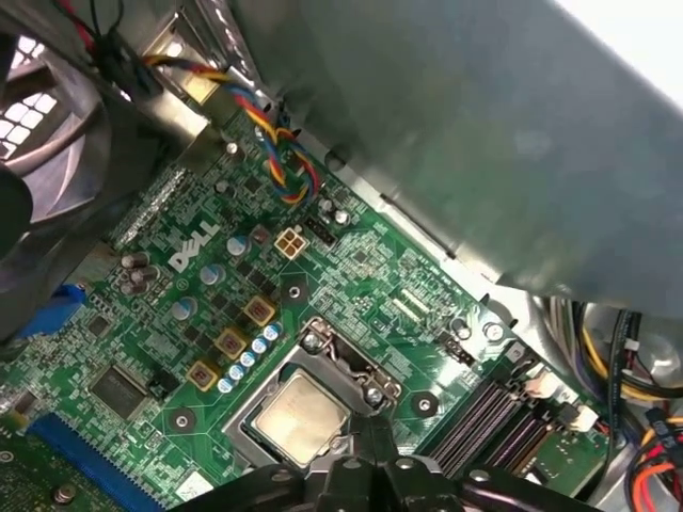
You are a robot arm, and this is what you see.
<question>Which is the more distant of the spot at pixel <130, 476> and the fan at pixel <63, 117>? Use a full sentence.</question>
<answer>Of the spot at pixel <130, 476> and the fan at pixel <63, 117>, the more remote from the camera is the spot at pixel <130, 476>.</answer>
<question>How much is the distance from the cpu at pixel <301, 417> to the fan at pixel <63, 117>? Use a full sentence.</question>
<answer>The estimated distance from the fan at pixel <63, 117> to the cpu at pixel <301, 417> is 0.140 metres.</answer>
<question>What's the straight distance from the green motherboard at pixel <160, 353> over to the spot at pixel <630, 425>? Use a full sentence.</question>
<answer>The vector from the green motherboard at pixel <160, 353> to the spot at pixel <630, 425> has a length of 0.203 metres.</answer>
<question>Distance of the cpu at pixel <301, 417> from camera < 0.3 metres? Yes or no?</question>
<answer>yes</answer>
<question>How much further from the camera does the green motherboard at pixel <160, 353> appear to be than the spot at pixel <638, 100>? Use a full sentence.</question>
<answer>The green motherboard at pixel <160, 353> is farther from the camera than the spot at pixel <638, 100> by 0.140 metres.</answer>
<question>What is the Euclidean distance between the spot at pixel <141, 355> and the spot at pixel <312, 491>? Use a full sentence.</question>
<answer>The distance from the spot at pixel <141, 355> to the spot at pixel <312, 491> is 0.117 metres.</answer>
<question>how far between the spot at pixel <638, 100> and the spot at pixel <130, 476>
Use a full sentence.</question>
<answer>The vector from the spot at pixel <638, 100> to the spot at pixel <130, 476> has a length of 0.220 metres.</answer>
